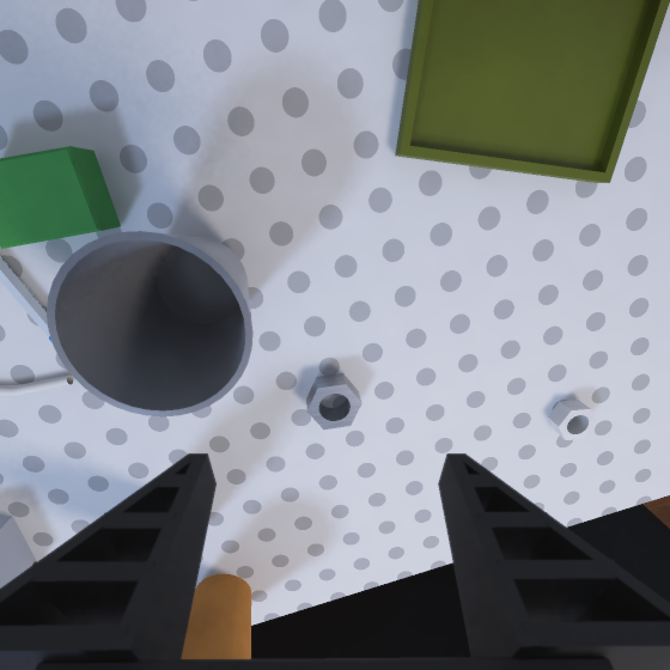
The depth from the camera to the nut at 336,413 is 0.271 m.
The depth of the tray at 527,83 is 0.214 m.
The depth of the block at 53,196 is 0.192 m.
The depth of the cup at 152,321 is 0.220 m.
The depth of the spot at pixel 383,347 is 0.266 m.
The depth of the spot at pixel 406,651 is 0.482 m.
